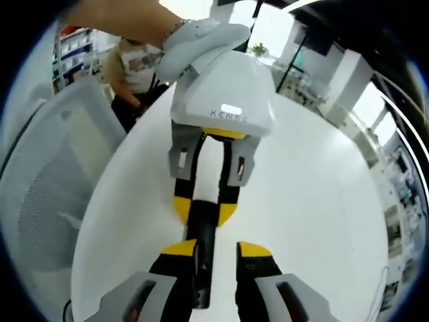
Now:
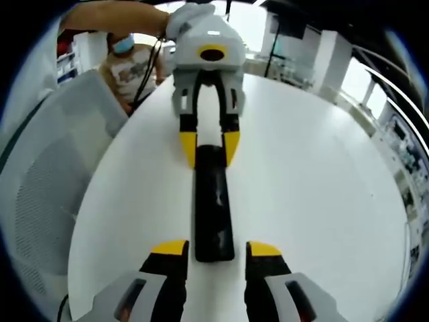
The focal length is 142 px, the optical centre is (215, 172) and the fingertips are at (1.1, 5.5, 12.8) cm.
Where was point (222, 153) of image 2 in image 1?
[215, 212]
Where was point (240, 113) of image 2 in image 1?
[244, 183]
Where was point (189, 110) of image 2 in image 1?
[187, 172]
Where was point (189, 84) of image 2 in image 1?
[191, 141]
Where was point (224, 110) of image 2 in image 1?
[226, 178]
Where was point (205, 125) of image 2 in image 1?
[205, 175]
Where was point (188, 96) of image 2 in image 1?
[188, 154]
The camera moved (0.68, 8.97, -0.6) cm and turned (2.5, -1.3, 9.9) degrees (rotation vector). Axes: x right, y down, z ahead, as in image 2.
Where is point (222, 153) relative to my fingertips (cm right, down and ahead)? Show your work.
Same point in image 1: (215, 212)
Lens distortion: small
Corrected for the turn = (215, 212) rotated by (-2.5, 1.3, -9.9) degrees = (226, 218)
Shift in y = 218 - 153 = 65 px
Pixels from centre = 218 - 172 = 46 px
Depth = (focal length * move down - pixels from centre * move ahead) / shift = (142 * 8.97 - 46 * (-0.6)) / 65 = (1273.74 - (-27.6)) / 65 = 1301.34 / 65 = 20.0 cm
Right of the camera = (x - centre x) * depth / focal length = (222 - 215) * 20.0 / 142 = 1.0 cm
Down from the camera = (y - centre y) * depth / focal length = (153 - 172) * 20.0 / 142 = -2.7 cm
From the fingertips = (right, down, depth) - fingertips = (1.0, -2.7, 20.0) - (1.1, 5.5, 12.8) = (-0.1, -8.2, 7.2) cm
Between the fingers? no
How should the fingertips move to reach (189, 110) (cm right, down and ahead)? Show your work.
Same point in image 1: (187, 172)
Lens distortion: too large to triangulate
Depth by eye ~ 16.0 cm
Right of the camera ~ -3.2 cm
Down from the camera ~ -7.6 cm
From the fingertips = (right, down, depth) - fingertips = (-3.2, -7.6, 16.0) - (1.1, 5.5, 12.8) = (-4.3, -13.1, 3.2) cm
Between the fingers? no
